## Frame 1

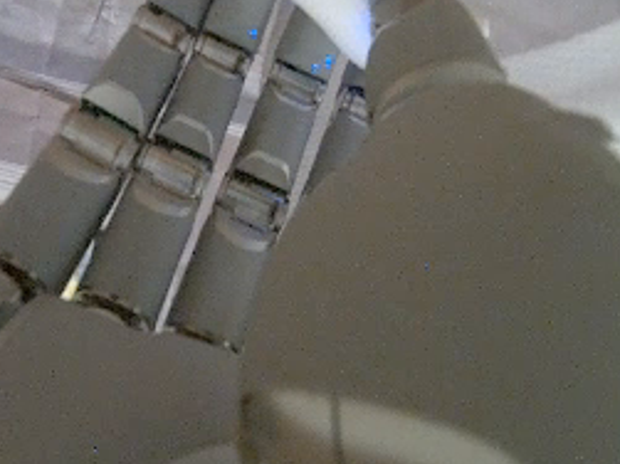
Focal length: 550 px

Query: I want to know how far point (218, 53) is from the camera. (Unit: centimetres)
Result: 12.5 centimetres
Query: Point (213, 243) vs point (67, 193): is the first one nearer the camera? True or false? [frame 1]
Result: False
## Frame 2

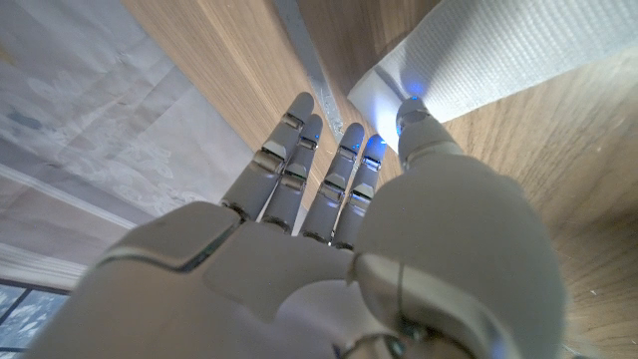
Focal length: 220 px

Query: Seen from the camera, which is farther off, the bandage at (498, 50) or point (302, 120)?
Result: Point (302, 120)
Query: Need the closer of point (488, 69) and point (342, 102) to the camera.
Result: Point (488, 69)
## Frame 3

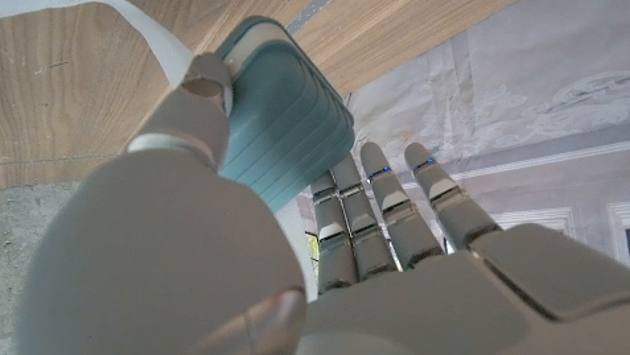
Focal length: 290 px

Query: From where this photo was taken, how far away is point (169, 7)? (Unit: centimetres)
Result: 27.7 centimetres
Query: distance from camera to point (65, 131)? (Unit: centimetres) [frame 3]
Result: 48.8 centimetres
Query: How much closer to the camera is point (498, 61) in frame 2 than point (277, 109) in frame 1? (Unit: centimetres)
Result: 3.9 centimetres
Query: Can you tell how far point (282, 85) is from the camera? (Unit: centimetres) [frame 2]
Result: 20.7 centimetres
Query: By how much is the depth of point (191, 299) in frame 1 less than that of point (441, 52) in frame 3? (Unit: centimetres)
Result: 37.3 centimetres
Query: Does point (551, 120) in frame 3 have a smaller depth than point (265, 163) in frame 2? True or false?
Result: False
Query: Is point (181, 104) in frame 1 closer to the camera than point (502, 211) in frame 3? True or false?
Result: True
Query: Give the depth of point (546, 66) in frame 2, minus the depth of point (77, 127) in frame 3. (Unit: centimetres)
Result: -39.5 centimetres
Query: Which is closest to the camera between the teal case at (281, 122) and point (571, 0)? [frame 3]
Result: The teal case at (281, 122)
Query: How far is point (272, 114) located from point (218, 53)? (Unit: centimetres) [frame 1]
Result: 1.9 centimetres
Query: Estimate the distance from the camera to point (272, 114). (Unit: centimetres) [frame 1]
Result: 13.4 centimetres
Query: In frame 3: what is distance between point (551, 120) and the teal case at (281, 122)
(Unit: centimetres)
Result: 41.4 centimetres
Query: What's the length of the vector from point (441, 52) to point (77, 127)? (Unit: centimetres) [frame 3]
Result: 58.0 centimetres
